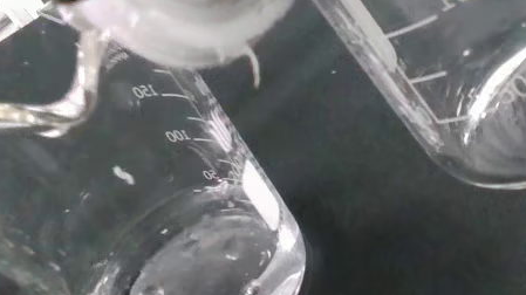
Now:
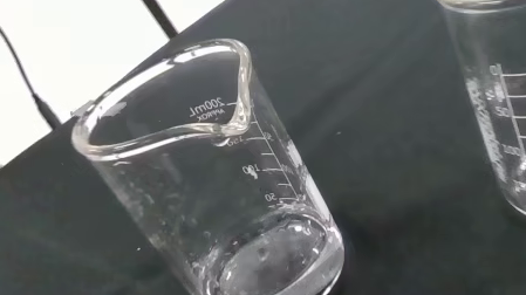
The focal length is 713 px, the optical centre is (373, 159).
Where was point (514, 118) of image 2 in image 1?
moved
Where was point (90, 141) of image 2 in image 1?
out of view
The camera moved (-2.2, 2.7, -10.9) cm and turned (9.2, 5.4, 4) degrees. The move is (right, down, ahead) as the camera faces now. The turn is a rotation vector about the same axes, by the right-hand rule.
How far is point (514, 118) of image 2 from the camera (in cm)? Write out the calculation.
Same point in image 1: it moved, so can't triangulate
Estimated depth ≈ 25.3 cm
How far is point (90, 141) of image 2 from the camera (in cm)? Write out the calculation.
Same point in image 1: out of view, so can't triangulate
Estimated depth ≈ 25.5 cm
